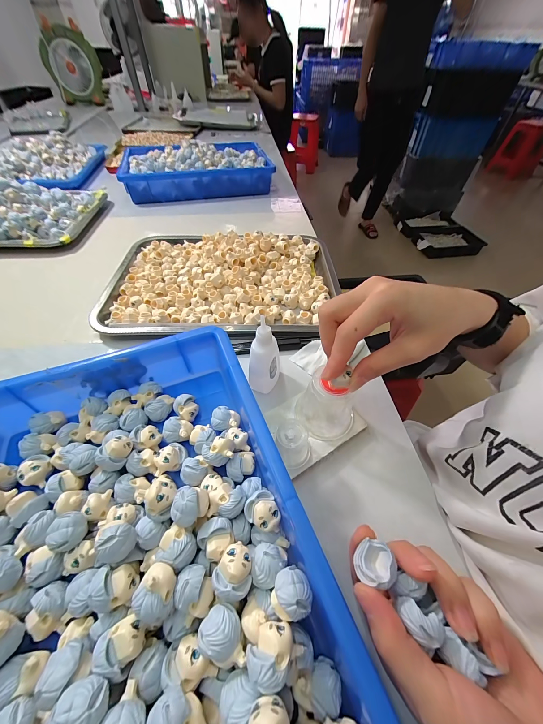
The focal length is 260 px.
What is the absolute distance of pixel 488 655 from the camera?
0.132 m

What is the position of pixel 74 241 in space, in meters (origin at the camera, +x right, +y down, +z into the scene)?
(-0.379, -0.232, 0.501)

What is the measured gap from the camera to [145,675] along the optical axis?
145mm

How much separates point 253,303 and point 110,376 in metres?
0.204

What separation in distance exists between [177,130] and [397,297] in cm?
125.2

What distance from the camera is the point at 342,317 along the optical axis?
0.666 ft

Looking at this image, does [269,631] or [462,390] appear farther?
[462,390]

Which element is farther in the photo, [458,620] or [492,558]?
[492,558]

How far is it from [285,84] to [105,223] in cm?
186.6

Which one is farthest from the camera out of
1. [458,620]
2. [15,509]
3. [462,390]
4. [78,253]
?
[78,253]

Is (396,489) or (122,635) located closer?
(122,635)

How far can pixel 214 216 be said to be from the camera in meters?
0.605

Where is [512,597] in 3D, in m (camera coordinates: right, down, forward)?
(0.143, 0.140, 0.155)

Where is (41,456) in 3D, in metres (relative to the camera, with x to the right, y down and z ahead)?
(-0.206, 0.085, 0.233)

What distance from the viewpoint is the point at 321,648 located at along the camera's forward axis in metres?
0.167

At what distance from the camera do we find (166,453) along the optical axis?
224 millimetres

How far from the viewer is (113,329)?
338mm

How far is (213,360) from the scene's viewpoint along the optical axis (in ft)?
0.999

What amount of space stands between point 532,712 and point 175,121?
1.524 m

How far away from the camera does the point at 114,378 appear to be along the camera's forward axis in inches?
10.47

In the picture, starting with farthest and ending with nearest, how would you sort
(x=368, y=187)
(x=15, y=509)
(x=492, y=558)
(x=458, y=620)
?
(x=368, y=187) > (x=15, y=509) > (x=492, y=558) > (x=458, y=620)

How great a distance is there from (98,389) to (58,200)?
52.5 cm

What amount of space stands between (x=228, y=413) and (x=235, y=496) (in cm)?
8.0
